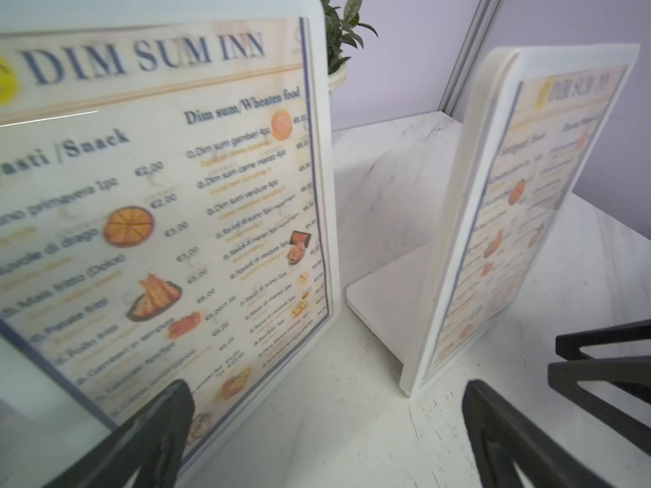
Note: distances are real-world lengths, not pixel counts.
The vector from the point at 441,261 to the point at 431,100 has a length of 61.2 cm.
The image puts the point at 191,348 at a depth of 14.9 cm.
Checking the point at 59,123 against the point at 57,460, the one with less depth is the point at 59,123.
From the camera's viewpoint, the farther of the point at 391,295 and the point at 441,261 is the point at 391,295.
